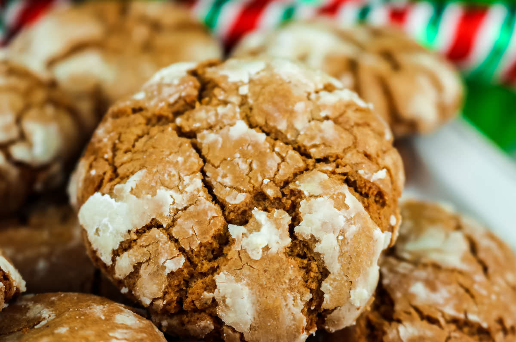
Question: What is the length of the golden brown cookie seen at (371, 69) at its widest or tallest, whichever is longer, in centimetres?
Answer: 5.0 centimeters

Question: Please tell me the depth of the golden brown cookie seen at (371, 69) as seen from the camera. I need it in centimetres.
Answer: 13.8 centimeters

